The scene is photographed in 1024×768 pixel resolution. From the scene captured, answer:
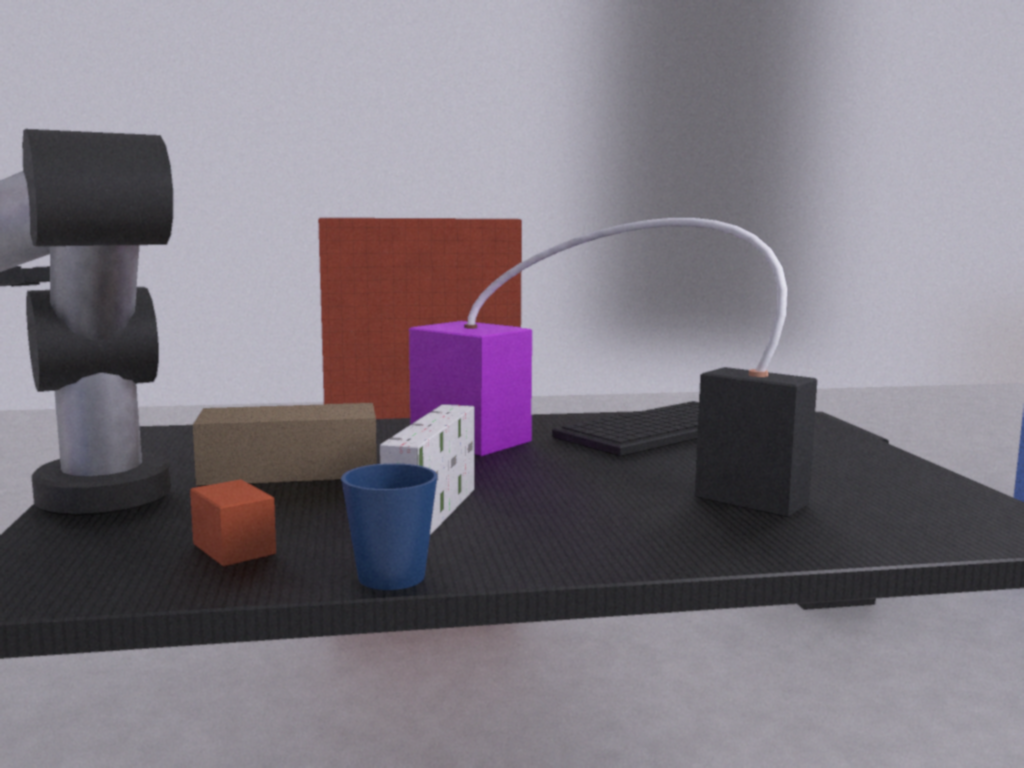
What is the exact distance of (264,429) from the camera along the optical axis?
1.05 metres

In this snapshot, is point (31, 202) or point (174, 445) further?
point (174, 445)

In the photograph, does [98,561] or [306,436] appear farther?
[306,436]

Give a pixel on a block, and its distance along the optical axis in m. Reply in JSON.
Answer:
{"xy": [233, 522], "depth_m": 0.811}

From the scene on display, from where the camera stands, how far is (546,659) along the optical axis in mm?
2338

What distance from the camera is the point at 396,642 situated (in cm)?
242.4

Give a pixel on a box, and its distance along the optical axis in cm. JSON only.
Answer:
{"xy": [283, 442], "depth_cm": 105.7}

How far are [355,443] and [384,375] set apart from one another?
1.30 m

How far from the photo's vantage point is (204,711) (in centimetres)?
208.4

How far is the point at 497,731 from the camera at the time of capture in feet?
6.61

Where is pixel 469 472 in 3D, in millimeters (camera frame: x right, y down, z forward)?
(-47, 97, 1020)

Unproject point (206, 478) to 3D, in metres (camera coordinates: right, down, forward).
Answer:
(-0.345, 0.107, 1.049)

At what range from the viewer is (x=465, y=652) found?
237.2 cm

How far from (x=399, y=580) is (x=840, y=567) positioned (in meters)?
0.39

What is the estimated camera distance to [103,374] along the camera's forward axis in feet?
3.12

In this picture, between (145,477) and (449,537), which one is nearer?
(449,537)

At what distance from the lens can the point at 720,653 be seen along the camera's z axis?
7.799ft

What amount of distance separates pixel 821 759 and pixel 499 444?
3.915 ft

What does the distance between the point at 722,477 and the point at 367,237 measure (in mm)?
1495
